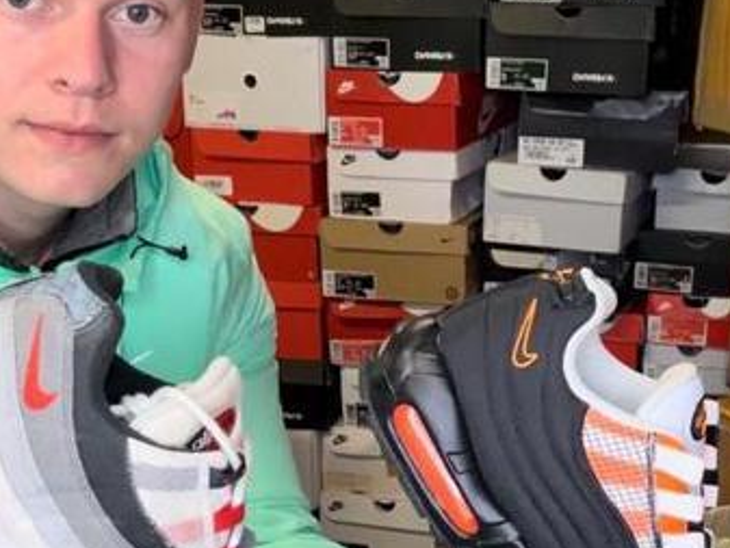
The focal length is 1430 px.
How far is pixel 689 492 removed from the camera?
806 millimetres

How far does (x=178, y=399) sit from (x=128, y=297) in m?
0.09

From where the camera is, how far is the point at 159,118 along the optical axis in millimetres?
759

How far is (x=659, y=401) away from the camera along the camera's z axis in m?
0.80

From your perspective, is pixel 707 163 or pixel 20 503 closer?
pixel 20 503

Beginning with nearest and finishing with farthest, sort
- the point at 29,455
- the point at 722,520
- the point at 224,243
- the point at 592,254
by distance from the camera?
the point at 29,455 → the point at 224,243 → the point at 722,520 → the point at 592,254

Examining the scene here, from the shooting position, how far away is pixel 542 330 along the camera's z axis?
79 centimetres

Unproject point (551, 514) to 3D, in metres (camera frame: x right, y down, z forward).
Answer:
(0.10, 0.13, 0.80)

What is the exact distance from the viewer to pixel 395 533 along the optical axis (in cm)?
124

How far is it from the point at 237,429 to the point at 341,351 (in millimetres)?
657

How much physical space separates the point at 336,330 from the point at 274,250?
0.23m

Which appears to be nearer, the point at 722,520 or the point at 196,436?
the point at 196,436

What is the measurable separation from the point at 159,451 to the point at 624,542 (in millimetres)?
268

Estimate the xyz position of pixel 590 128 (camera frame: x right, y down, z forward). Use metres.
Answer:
(0.26, -0.17, 1.65)

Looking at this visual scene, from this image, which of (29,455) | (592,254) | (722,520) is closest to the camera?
(29,455)

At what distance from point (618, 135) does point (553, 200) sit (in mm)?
108

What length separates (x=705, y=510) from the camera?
83 cm

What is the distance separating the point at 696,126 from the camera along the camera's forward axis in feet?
5.53

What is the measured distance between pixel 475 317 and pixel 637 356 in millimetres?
678

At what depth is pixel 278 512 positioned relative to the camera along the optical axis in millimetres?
906

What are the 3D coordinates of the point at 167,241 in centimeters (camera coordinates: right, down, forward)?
(-11, -2, 82)

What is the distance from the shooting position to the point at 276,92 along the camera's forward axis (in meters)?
1.67

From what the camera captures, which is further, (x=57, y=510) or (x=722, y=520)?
(x=722, y=520)
